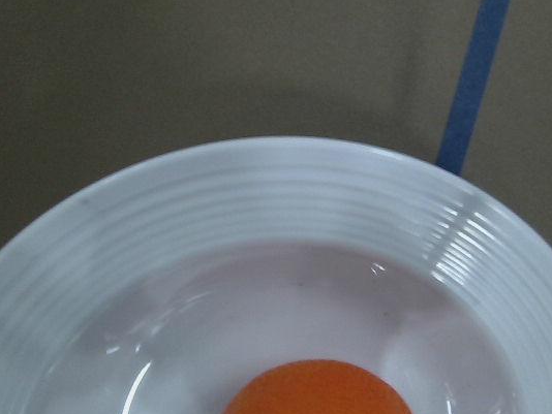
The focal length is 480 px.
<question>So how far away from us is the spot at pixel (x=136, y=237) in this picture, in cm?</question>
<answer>12.9 cm from the camera.</answer>
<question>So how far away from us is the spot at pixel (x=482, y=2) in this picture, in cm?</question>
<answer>16.1 cm from the camera.</answer>
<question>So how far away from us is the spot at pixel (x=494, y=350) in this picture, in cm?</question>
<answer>14.4 cm from the camera.</answer>
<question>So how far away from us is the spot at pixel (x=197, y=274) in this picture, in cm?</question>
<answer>13.9 cm from the camera.</answer>
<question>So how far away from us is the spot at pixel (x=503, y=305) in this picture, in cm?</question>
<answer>13.9 cm from the camera.</answer>
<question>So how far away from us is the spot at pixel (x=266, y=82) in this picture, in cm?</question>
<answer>15.9 cm from the camera.</answer>
